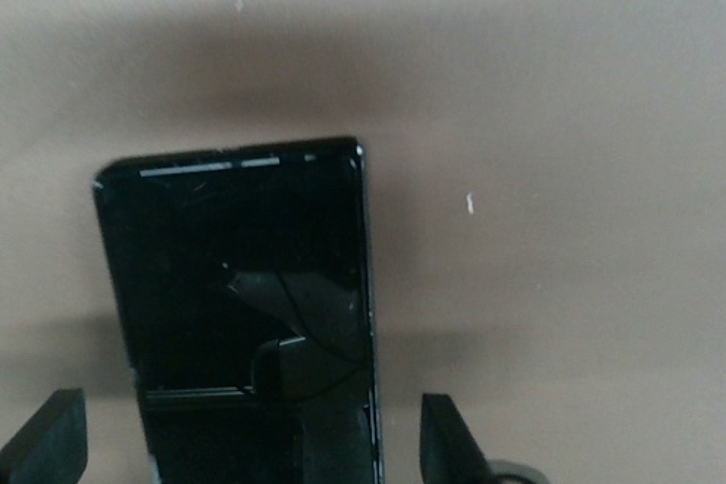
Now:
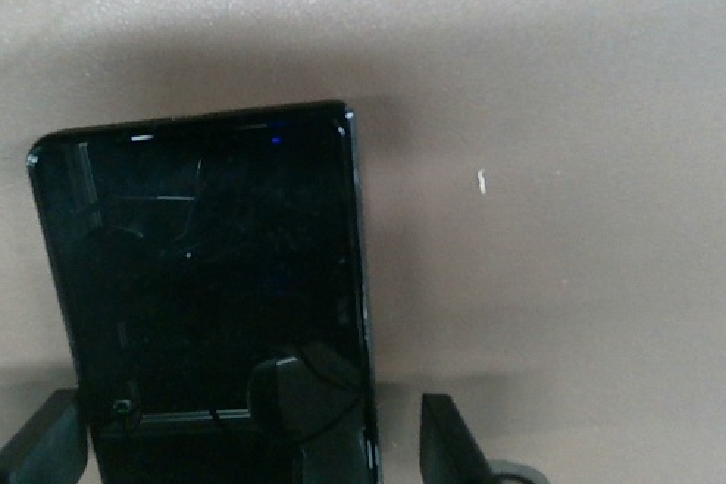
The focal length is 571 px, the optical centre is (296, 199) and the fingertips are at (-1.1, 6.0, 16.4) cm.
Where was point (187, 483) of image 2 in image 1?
[218, 452]
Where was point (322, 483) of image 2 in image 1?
[323, 457]
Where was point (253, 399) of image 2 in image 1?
[256, 378]
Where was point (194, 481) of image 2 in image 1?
[224, 451]
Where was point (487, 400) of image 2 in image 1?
[477, 353]
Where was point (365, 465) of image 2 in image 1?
[366, 441]
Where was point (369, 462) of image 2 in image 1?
[371, 438]
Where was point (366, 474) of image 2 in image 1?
[368, 449]
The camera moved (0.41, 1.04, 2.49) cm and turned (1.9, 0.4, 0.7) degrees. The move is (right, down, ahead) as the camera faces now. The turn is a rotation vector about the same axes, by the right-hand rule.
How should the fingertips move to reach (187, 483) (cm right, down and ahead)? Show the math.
Same point in image 1: (218, 452)
Lens distortion: small
With the camera's turn undone = (218, 452) rotated by (-1.9, -0.4, -0.7) degrees = (216, 476)
Disparity in x = 216 - 187 = 29 px
Pixels from centre = 216 - 296 = -80 px
Depth = (focal length * move right - pixels from centre * move ahead) / disparity = (571 * 0.41 - (-80) * 2.49) / 29 = (234.11 - (-199.2)) / 29 = 433.31 / 29 = 14.9 cm
Right of the camera = (x - centre x) * depth / focal length = (187 - 296) * 14.9 / 571 = -2.8 cm
Down from the camera = (y - centre y) * depth / focal length = (483 - 199) * 14.9 / 571 = 7.4 cm
From the fingertips = (right, down, depth) - fingertips = (-2.8, 7.4, 14.9) - (-1.1, 6.0, 16.4) = (-1.7, 1.4, -1.5) cm
Between the fingers? maybe
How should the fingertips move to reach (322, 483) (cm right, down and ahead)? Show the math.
Same point in image 1: (323, 457)
Lens distortion: small
With the camera's turn undone = (323, 457) rotated by (-1.9, -0.4, -0.7) degrees = (323, 480)
Disparity in y = 480 - 483 = -3 px, too small to triangulate
Depth by eye ~ 14.5 cm
Right of the camera = (x - centre x) * depth / focal length = (322 - 296) * 14.5 / 571 = 0.7 cm
Down from the camera = (y - centre y) * depth / focal length = (483 - 199) * 14.5 / 571 = 7.2 cm
From the fingertips = (right, down, depth) - fingertips = (0.7, 7.2, 14.5) - (-1.1, 6.0, 16.4) = (1.8, 1.2, -1.9) cm
Between the fingers? maybe
